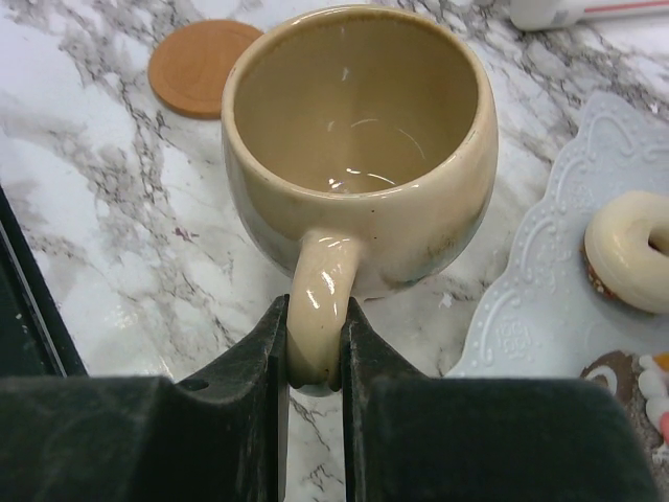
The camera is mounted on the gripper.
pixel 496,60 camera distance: 31 centimeters.
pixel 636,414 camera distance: 16 centimeters.
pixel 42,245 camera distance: 23 centimeters.
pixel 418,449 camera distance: 3 centimeters.
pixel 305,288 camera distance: 11 centimeters.
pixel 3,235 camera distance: 23 centimeters.
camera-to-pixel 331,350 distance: 11 centimeters.
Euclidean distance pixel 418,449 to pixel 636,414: 18 centimeters.
